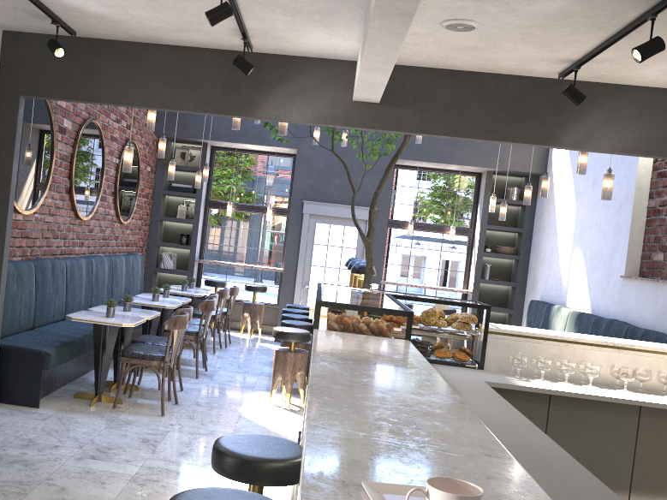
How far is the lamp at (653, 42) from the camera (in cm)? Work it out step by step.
Endpoints: (656, 16), (632, 56)
Physical size: about 24.3 cm
Apparent size = sqrt((656 - 632)^2 + (56 - 16)^2) = 47 px
Focal length: about 760 px
Depth = focal length * physical size / apparent size = 760 * 24.3 / 47 = 392.9 cm
